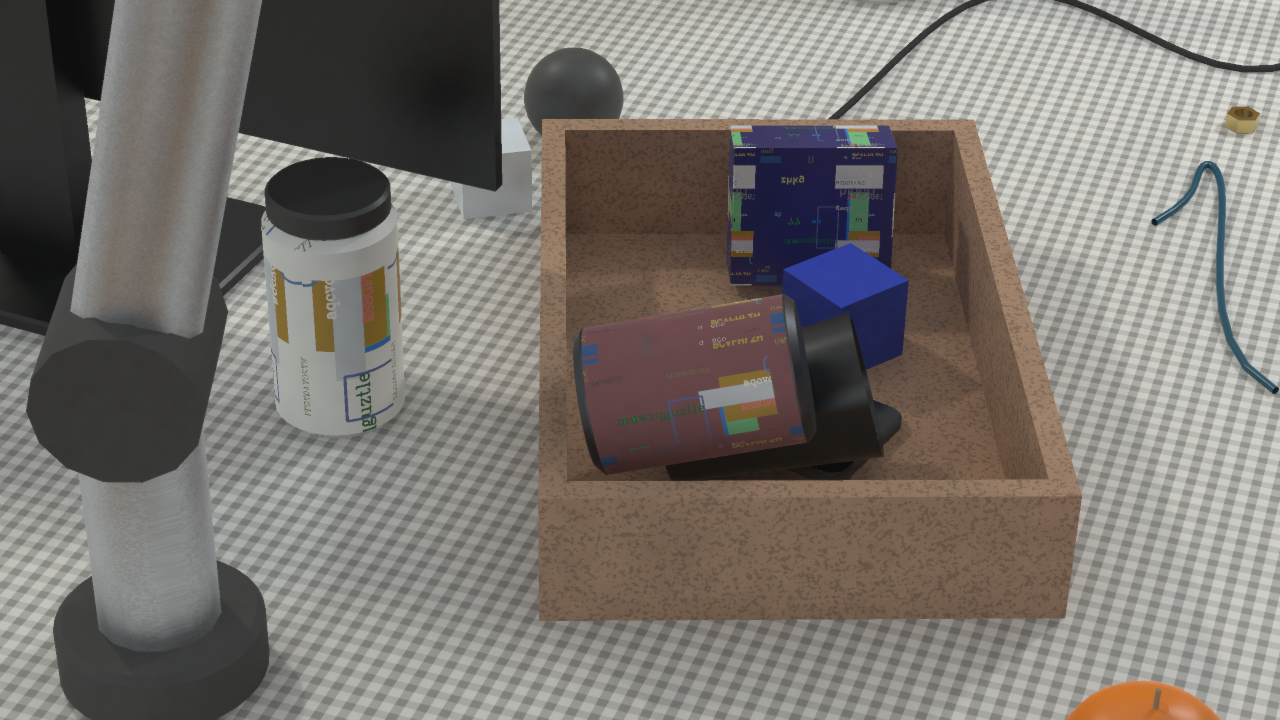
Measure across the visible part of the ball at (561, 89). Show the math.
Real size ≈ 6.2 cm
Endpoints: (524, 98), (619, 77)
Size in pixels = √((619 − 524)² + (98 − 77)²) = 97 px
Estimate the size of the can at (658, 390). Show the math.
Real size ≈ 11.2 cm
Endpoints: (578, 404), (807, 366)
Size in pixels = √((807 − 578)² + (404 − 366)²) = 232 px
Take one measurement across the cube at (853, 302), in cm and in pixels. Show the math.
Real size ≈ 7.3 cm
Endpoints: (795, 265), (903, 335)
Size in pixels = √((903 − 795)² + (335 − 265)²) = 129 px
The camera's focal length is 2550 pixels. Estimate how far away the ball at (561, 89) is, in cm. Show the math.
Depth = focal length × real size / size in pixels = 2550 × 6.2 / 97 = 163.0 cm
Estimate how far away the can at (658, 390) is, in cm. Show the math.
Depth = focal length × real size / size in pixels = 2550 × 11.2 / 232 = 123.1 cm
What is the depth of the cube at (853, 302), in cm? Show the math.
Depth = focal length × real size / size in pixels = 2550 × 7.3 / 129 = 144.3 cm
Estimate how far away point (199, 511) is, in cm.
114.9
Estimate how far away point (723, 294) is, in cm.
150.0
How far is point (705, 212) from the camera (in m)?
1.549
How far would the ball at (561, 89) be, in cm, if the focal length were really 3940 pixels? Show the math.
Depth = focal length × real size / size in pixels = 3940 × 6.2 / 97 = 251.8 cm
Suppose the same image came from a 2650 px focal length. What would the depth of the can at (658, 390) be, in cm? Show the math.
Depth = focal length × real size / size in pixels = 2650 × 11.2 / 232 = 127.9 cm
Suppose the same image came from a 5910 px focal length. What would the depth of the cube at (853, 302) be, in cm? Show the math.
Depth = focal length × real size / size in pixels = 5910 × 7.3 / 129 = 334.4 cm
